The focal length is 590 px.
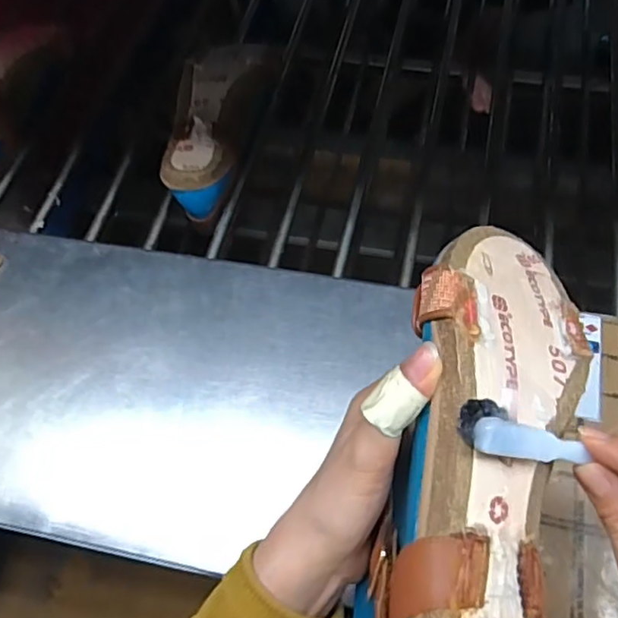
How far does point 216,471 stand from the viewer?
1.487 ft

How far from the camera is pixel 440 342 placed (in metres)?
0.256

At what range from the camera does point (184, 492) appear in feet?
1.480

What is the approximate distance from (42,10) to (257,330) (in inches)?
22.08

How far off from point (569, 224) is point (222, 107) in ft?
1.685

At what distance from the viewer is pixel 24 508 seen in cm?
45.6

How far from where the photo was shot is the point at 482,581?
0.761 feet

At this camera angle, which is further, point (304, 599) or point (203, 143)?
point (203, 143)

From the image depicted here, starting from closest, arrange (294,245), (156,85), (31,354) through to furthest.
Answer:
(31,354)
(156,85)
(294,245)

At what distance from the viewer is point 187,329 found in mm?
505

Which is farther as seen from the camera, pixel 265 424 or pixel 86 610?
pixel 86 610

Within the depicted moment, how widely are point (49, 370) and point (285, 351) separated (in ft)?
0.628

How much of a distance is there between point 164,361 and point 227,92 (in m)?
0.295

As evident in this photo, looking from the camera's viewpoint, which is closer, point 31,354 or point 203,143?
point 31,354

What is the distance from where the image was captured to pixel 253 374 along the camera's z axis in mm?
475

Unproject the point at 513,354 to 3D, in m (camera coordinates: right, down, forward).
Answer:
(0.092, 0.020, 0.262)

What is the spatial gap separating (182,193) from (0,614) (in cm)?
101.3

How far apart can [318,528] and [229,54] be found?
55.1cm

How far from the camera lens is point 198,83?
61.4 cm

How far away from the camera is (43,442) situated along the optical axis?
1.559 ft

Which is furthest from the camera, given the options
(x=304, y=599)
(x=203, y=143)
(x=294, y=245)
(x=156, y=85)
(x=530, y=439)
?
(x=294, y=245)

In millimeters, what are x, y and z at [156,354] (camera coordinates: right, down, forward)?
(-123, 36, 497)

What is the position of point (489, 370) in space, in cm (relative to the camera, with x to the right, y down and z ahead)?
(7.8, 2.6, 25.3)
